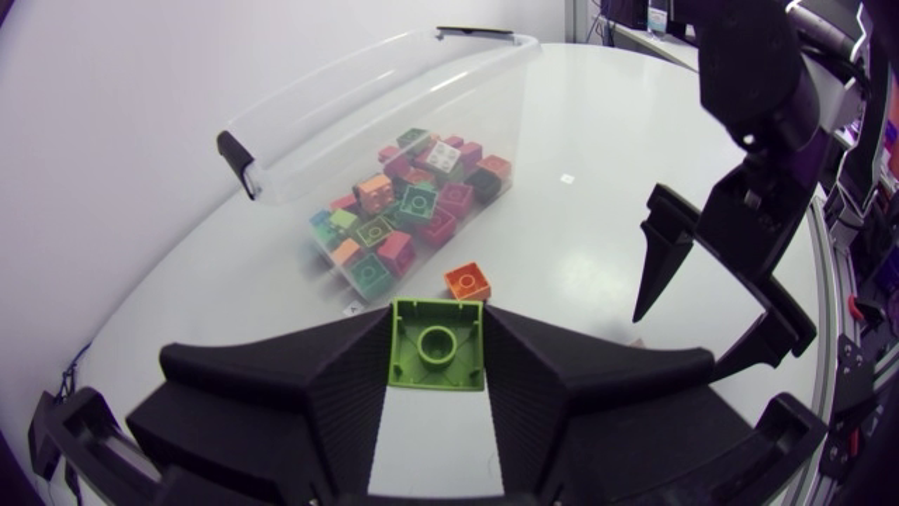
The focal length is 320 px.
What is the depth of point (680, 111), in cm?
46.7
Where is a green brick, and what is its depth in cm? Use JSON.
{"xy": [438, 332], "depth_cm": 10.0}
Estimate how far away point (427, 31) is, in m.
0.342
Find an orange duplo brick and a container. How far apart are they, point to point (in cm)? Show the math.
Orange duplo brick: at (467, 281), depth ~ 28.0 cm
Container: at (379, 142), depth ~ 17.8 cm
Offset in the image plane ~ 11.4 cm
Depth offset = 28.0 - 17.8 = 10.2 cm
Distance = sqrt(offset in the image plane**2 + depth offset**2) = sqrt(11.4**2 + 10.2**2) = 15.3 cm
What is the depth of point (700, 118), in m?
0.444
